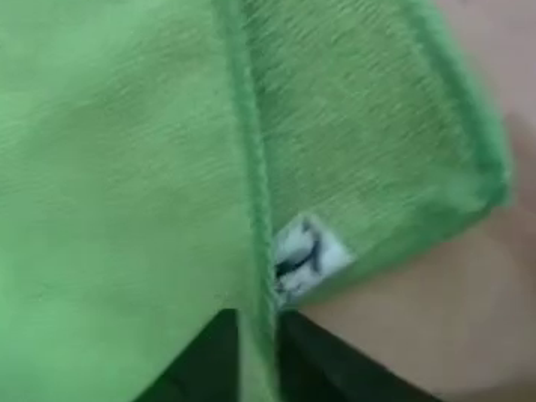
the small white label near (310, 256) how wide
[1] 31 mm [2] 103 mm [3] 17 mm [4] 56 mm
3
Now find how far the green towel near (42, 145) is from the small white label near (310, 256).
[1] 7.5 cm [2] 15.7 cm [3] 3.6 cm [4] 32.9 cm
1
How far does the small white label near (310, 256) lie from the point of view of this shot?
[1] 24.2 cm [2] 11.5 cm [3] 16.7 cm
2
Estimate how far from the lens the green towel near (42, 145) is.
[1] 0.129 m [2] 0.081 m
1
